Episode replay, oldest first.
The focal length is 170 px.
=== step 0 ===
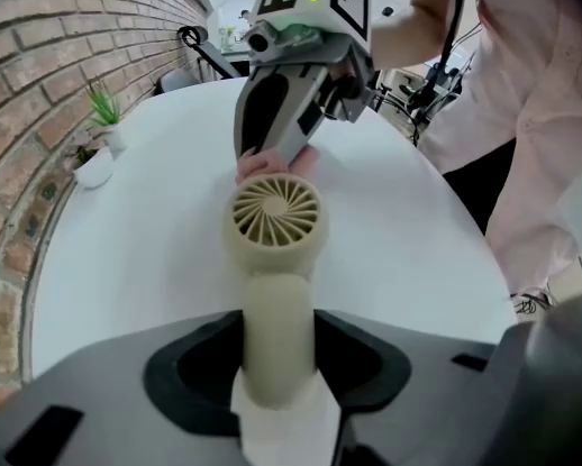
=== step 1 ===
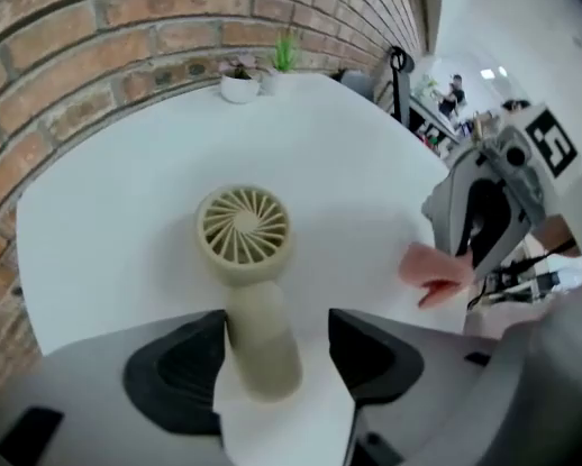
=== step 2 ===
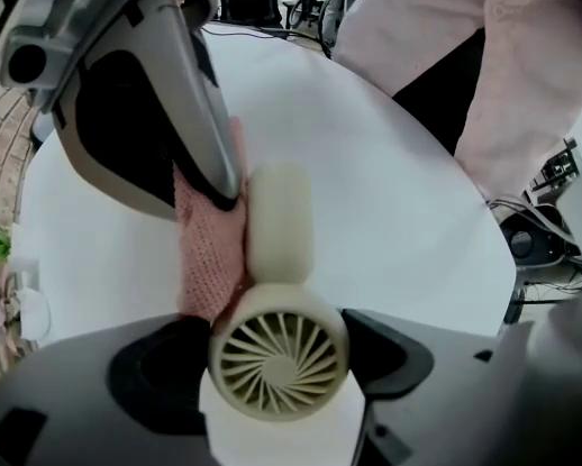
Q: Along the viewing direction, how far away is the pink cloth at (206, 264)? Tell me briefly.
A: Depth: 64 millimetres.
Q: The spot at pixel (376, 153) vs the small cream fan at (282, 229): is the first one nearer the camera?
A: no
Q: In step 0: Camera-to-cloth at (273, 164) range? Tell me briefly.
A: Roughly 123 millimetres.
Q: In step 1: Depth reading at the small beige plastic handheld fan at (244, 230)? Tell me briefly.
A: 108 millimetres.
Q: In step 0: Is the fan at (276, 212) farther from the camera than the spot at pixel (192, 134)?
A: no
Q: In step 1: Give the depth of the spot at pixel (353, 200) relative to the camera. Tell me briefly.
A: The depth is 199 millimetres.
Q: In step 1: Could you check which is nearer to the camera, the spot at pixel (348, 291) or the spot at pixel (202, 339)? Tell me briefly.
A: The spot at pixel (202, 339) is closer to the camera.
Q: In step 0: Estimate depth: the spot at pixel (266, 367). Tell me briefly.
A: 71 millimetres or so.
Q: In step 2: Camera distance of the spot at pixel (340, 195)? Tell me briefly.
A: It's 131 millimetres away.
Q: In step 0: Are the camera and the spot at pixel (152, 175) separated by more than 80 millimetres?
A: yes
